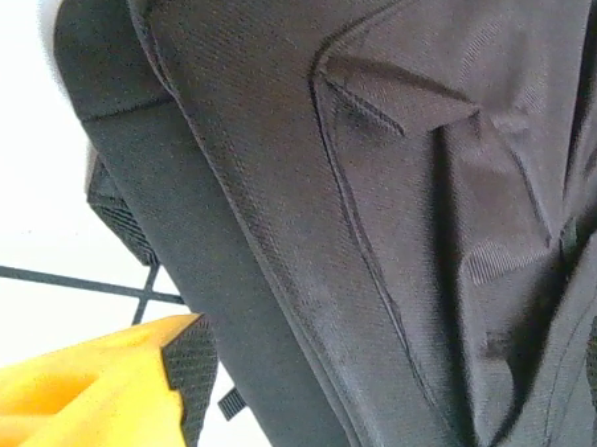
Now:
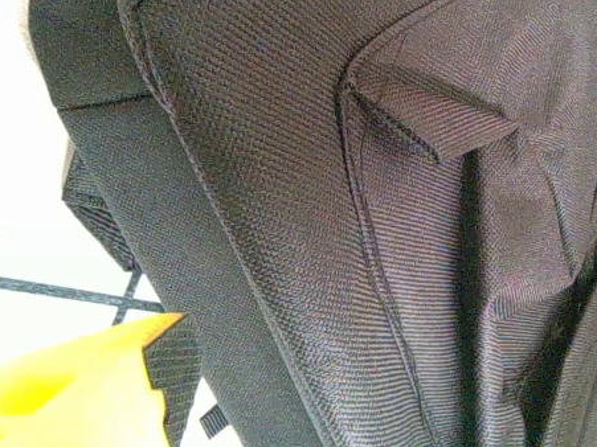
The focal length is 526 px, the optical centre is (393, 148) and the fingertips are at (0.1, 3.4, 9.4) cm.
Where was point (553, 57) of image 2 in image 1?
[511, 50]
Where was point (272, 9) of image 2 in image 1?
[251, 16]
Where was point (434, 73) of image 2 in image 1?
[397, 65]
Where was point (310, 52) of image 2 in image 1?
[285, 46]
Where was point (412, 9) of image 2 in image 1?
[373, 12]
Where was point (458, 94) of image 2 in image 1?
[420, 81]
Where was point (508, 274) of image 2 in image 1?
[478, 238]
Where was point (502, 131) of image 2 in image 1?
[464, 112]
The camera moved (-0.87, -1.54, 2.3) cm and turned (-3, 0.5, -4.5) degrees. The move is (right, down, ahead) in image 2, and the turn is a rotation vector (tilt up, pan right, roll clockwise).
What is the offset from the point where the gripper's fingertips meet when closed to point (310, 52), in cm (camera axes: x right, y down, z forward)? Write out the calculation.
Match in image 1: (285, 46)
Lens distortion: small
Without the rotation = (285, 46) rotated by (3, -0.5, 4.5) degrees = (288, 8)
Disparity in y = 8 - 52 = -44 px
Pixels from centre = 8 - 148 = -140 px
Depth = (focal length · move down - pixels from centre · move ahead) / disparity = (526 · (-1.54) - (-140) · 2.3) / (-44) = (-810.04 - (-322)) / (-44) = -488.04 / (-44) = 11.1 cm
Right of the camera = (x - centre x) · depth / focal length = (310 - 393) · 11.1 / 526 = -1.8 cm
Down from the camera = (y - centre y) · depth / focal length = (52 - 148) · 11.1 / 526 = -2.0 cm
From the fingertips = (right, down, depth) - fingertips = (-1.8, -2.0, 11.1) - (0.1, 3.4, 9.4) = (-1.9, -5.4, 1.7) cm
Between the fingers? no
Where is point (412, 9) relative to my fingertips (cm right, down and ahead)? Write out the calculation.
Match in image 1: (373, 12)
Lens distortion: small
Without the rotation = (373, 12) rotated by (3, -0.5, 4.5) degrees = (380, -19)
Disparity in x = 380 - 412 = -32 px
Pixels from centre = 380 - 393 = -13 px
Depth = (focal length · move right - pixels from centre · move ahead) / disparity = (526 · (-0.87) - (-13) · 2.3) / (-32) = (-457.62 - (-29.9)) / (-32) = -427.72 / (-32) = 13.4 cm
Right of the camera = (x - centre x) · depth / focal length = (412 - 393) · 13.4 / 526 = 0.5 cm
Down from the camera = (y - centre y) · depth / focal length = (9 - 148) · 13.4 / 526 = -3.5 cm
From the fingertips = (right, down, depth) - fingertips = (0.5, -3.5, 13.4) - (0.1, 3.4, 9.4) = (0.4, -6.9, 4.0) cm
Between the fingers? no
